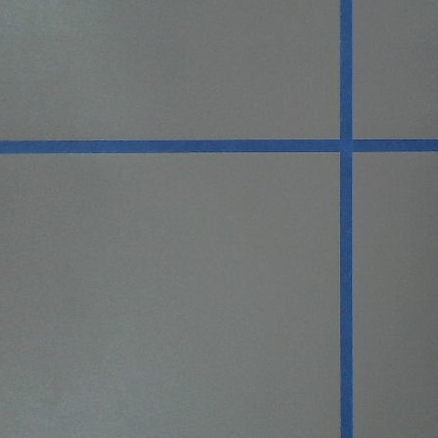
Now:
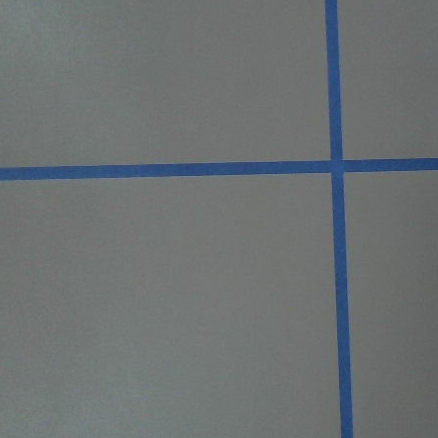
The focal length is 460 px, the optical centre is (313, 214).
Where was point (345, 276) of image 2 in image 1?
[352, 257]
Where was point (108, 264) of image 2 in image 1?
[111, 241]
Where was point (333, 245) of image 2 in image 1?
[341, 226]
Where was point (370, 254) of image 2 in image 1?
[377, 235]
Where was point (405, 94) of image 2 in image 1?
[416, 74]
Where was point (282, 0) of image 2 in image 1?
out of view
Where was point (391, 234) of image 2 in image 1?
[398, 216]
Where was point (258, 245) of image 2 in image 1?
[265, 224]
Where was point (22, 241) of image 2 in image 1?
[22, 216]
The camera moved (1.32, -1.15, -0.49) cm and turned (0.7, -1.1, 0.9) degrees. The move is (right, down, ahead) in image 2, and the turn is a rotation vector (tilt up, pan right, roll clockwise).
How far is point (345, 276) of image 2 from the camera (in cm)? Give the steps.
Same point in image 1: (352, 257)
Lens distortion: small
Without the rotation = (352, 257) rotated by (-0.7, 1.1, -0.9) degrees = (362, 262)
Shift in x = 362 − 345 = 17 px
Pixels from centre = 362 − 313 = 49 px
Depth = (focal length × move right − pixels from centre × move ahead) ÷ shift = (460 × 1.32 − 49 × (-0.49)) ÷ 17 = (607.2 − (-24.01)) ÷ 17 = 631.21 ÷ 17 = 37.1 cm
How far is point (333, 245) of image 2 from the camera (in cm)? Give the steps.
Same point in image 1: (341, 226)
Lens distortion: small
Without the rotation = (341, 226) rotated by (-0.7, 1.1, -0.9) degrees = (350, 231)
Shift in x = 350 − 333 = 17 px
Pixels from centre = 350 − 313 = 37 px
Depth = (focal length × move right − pixels from centre × move ahead) ÷ shift = (460 × 1.32 − 37 × (-0.49)) ÷ 17 = (607.2 − (-18.13)) ÷ 17 = 625.33 ÷ 17 = 36.8 cm
